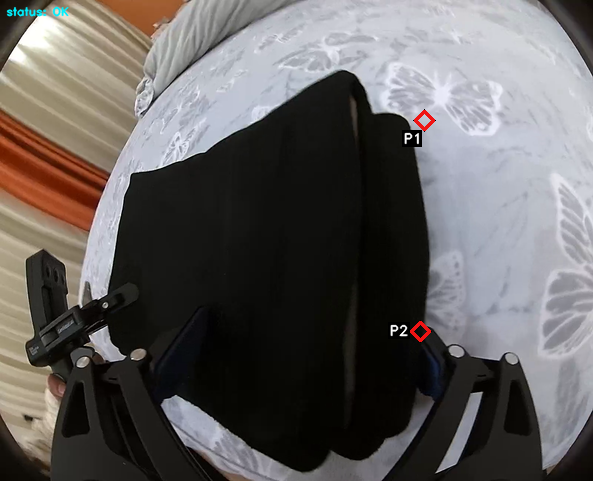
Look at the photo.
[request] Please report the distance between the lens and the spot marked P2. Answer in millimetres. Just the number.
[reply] 81
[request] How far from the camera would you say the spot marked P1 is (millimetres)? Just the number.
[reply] 129
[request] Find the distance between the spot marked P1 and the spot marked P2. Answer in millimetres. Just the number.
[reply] 140
